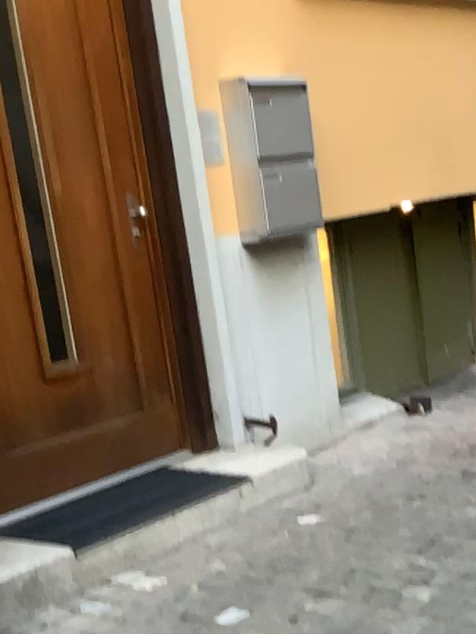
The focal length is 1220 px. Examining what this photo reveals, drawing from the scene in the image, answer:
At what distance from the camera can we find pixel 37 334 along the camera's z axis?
459 cm

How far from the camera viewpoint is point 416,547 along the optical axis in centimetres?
394

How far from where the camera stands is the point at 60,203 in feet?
15.5

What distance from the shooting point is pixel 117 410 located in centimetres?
489

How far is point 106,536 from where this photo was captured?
4224mm

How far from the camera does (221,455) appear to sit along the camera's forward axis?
4965 millimetres
